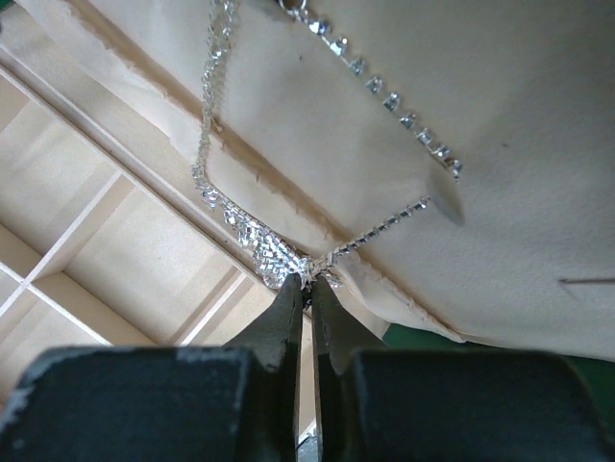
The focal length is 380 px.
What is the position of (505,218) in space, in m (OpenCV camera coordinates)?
(0.037, -0.003, 0.072)

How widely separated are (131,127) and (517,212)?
0.156 m

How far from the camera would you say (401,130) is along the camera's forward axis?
6.9 centimetres

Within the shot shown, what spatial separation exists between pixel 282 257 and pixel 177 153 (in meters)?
0.067

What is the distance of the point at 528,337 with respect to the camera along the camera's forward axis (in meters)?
0.108

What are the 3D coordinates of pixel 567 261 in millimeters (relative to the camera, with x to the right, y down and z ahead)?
(49, 5, 71)

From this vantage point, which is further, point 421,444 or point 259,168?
point 259,168

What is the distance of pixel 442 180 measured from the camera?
2.91 inches

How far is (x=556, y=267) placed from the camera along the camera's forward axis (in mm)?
74

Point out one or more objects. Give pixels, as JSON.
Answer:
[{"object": "sparkly chain", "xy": [251, 236]}]

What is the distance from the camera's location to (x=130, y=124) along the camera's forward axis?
0.533 feet

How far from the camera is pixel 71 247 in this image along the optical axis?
207 mm

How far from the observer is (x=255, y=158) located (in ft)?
0.400

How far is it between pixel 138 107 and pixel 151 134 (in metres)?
0.015

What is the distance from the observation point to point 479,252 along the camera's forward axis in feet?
0.285

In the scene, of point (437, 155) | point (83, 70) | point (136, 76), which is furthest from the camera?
point (83, 70)

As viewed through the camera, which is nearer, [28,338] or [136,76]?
[136,76]
